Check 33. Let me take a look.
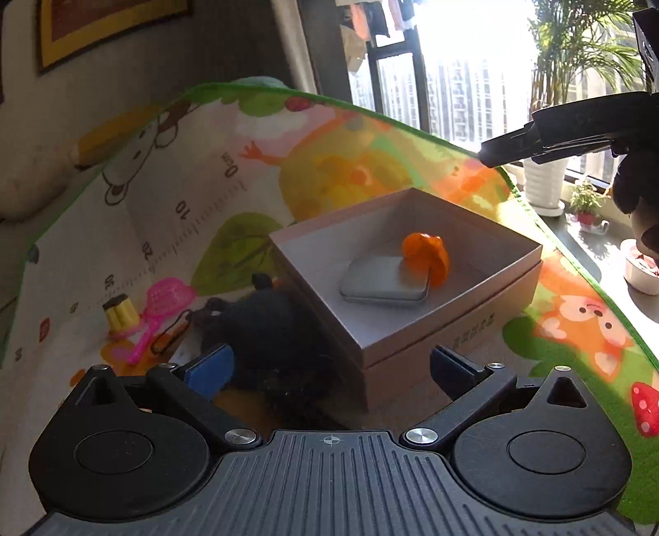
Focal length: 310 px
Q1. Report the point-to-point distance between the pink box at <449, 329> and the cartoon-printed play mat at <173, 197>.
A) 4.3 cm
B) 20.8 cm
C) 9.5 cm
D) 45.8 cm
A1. D) 45.8 cm

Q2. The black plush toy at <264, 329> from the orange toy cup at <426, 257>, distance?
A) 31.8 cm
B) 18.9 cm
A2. B) 18.9 cm

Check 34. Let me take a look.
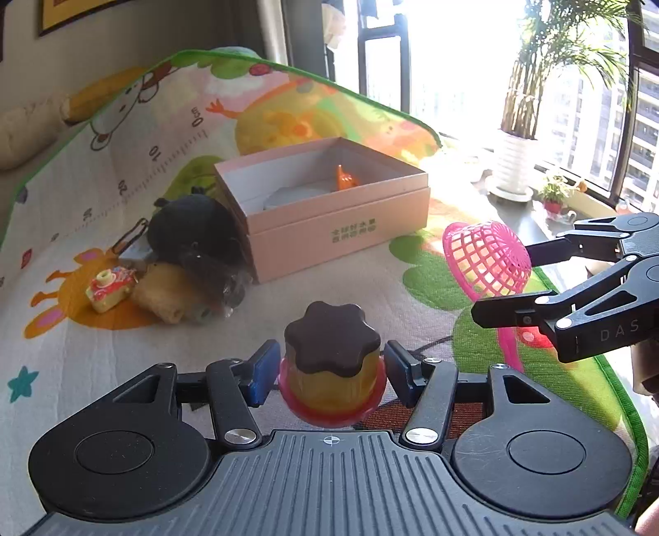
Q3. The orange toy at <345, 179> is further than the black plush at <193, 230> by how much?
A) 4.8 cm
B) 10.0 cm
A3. B) 10.0 cm

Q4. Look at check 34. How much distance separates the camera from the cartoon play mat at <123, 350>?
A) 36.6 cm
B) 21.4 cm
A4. B) 21.4 cm

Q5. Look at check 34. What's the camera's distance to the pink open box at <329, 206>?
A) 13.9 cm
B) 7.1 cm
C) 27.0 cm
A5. C) 27.0 cm

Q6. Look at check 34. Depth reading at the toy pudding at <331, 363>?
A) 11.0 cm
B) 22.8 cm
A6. A) 11.0 cm

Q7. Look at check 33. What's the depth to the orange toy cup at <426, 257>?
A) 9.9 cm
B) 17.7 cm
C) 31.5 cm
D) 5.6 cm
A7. C) 31.5 cm

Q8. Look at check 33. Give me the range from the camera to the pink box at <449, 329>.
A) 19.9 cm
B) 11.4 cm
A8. A) 19.9 cm

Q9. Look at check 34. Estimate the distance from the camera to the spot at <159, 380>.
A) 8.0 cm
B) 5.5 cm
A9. A) 8.0 cm

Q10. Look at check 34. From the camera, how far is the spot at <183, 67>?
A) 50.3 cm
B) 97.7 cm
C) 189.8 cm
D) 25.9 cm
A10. A) 50.3 cm

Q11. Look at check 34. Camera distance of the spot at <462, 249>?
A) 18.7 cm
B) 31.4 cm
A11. A) 18.7 cm

